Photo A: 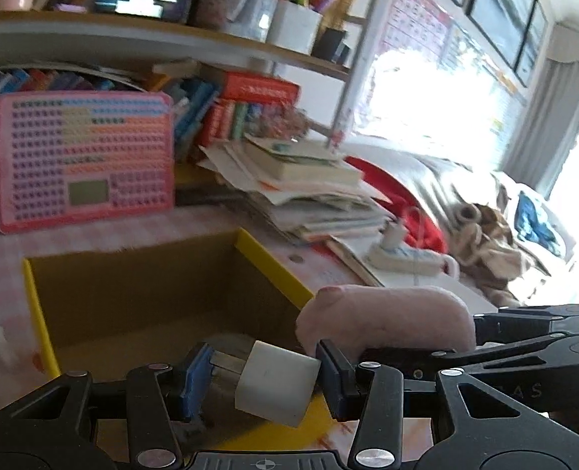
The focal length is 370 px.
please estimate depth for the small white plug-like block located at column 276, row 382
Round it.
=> 13 centimetres
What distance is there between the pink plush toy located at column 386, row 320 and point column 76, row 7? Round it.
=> 57 centimetres
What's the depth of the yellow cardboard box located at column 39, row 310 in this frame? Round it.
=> 22 centimetres
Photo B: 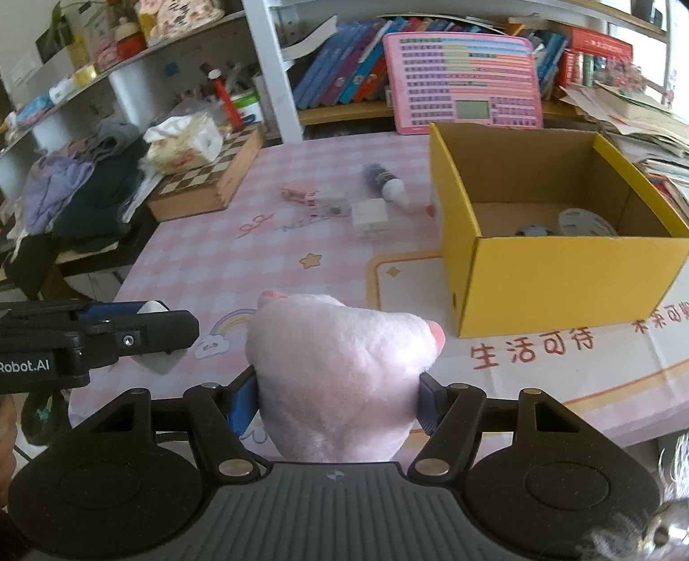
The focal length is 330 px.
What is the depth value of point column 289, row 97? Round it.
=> 58 centimetres
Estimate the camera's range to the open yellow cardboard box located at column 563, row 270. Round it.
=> 21 centimetres
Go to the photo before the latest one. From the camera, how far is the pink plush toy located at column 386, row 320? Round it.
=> 19 centimetres
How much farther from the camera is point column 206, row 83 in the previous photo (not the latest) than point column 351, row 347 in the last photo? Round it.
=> 61 centimetres
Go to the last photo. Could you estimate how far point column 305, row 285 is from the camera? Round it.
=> 36 centimetres
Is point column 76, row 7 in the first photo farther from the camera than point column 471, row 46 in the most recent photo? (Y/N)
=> N
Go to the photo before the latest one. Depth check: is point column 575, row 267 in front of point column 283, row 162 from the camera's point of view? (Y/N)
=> N
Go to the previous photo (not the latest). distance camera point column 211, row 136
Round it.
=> 75 centimetres
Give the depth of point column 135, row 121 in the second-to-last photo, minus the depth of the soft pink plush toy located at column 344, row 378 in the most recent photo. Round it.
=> 48 centimetres
